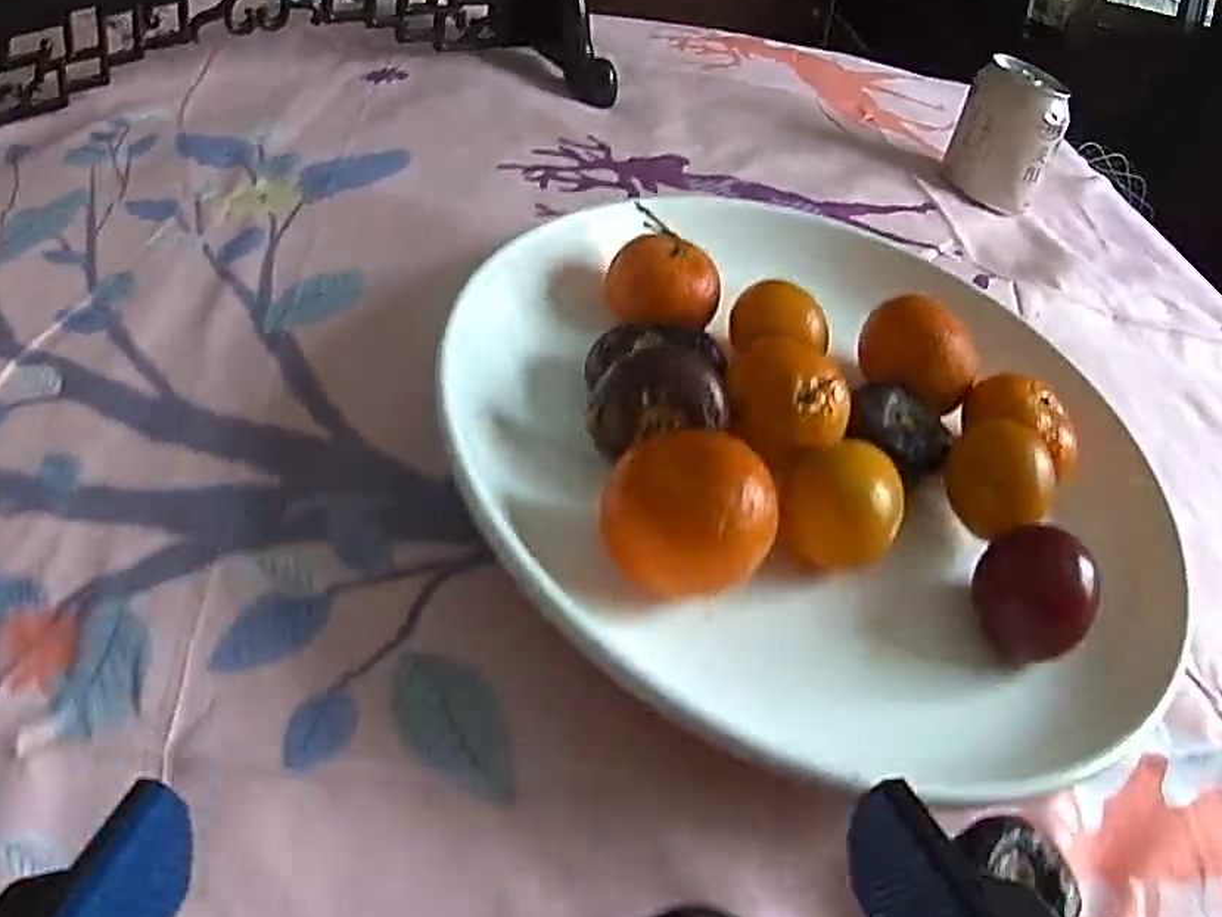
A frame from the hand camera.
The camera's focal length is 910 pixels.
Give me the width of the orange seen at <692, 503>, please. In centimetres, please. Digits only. 4.5
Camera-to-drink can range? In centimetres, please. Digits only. 42.3
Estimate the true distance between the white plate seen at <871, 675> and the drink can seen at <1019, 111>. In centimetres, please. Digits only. 39.4
